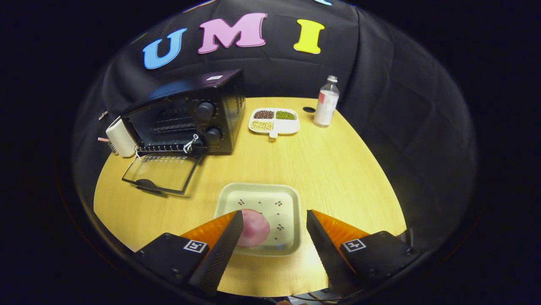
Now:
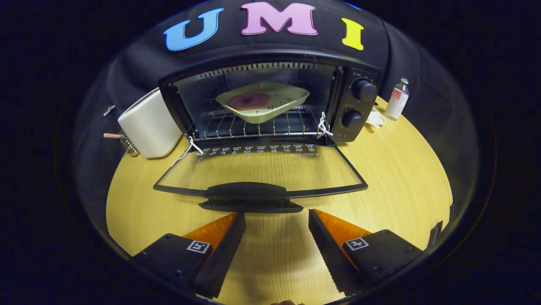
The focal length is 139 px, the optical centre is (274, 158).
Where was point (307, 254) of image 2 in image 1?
[170, 223]
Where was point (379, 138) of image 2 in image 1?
[275, 146]
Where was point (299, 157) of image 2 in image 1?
[188, 162]
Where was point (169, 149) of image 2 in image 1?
[133, 153]
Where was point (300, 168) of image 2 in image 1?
[185, 169]
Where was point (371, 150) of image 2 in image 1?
[253, 158]
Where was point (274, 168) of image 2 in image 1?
[172, 168]
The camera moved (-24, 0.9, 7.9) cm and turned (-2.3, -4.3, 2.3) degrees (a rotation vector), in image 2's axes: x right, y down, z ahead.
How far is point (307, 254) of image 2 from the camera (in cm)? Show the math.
In image 1: (170, 223)
Lens distortion: too large to triangulate
Estimated depth ≈ 14.0 cm
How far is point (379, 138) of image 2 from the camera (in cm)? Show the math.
In image 1: (275, 146)
Lens distortion: too large to triangulate
Estimated depth ≈ 27.7 cm
